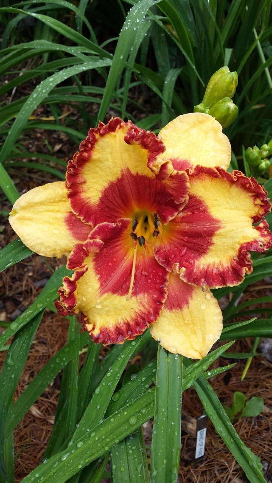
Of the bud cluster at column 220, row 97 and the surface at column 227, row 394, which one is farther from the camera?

surface at column 227, row 394

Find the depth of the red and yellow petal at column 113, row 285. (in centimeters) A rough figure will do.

28

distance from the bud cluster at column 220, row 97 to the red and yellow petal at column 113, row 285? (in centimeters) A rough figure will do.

14

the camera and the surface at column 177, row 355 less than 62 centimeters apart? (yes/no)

yes

